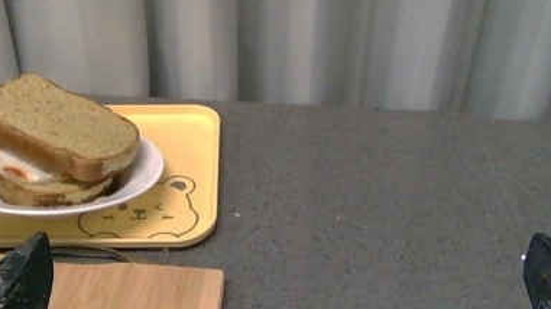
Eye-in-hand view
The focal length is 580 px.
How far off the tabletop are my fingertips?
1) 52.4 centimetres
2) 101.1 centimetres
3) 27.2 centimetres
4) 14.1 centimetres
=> 3
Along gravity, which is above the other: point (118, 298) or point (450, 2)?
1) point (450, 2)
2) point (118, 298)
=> 1
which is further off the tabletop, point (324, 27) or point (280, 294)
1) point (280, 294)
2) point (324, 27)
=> 2
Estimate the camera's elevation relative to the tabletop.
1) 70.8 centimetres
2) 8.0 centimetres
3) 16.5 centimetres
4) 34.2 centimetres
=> 4
